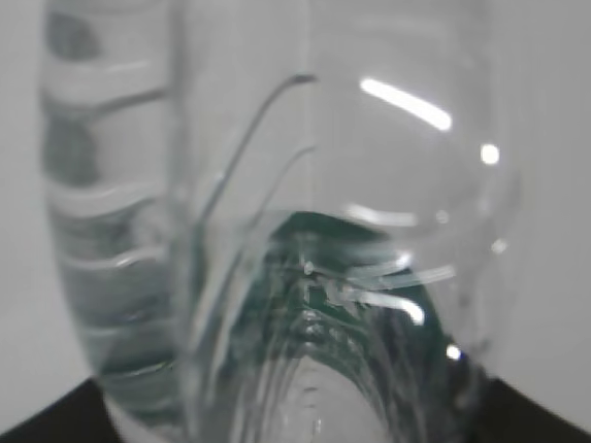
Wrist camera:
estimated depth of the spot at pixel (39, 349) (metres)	0.22
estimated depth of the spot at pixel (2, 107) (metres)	0.19
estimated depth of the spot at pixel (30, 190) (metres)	0.21
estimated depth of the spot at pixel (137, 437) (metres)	0.08
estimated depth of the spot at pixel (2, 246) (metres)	0.19
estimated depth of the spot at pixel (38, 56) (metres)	0.21
